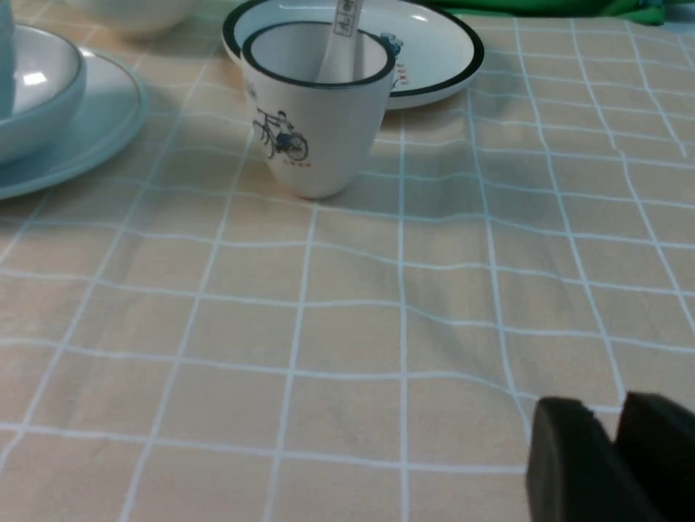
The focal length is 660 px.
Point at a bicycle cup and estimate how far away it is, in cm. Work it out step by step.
Position in the image: (315, 118)
Edges: (250, 110), (384, 110)
Size in the image = 384 − 250 = 134 px
Physical size ≈ 6.7 cm
Depth = focal length × physical size ÷ size in the image = 660 × 6.7 ÷ 134 = 33.0 cm
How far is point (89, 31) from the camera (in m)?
0.496
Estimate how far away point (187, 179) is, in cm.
37.0
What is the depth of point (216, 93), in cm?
44.3
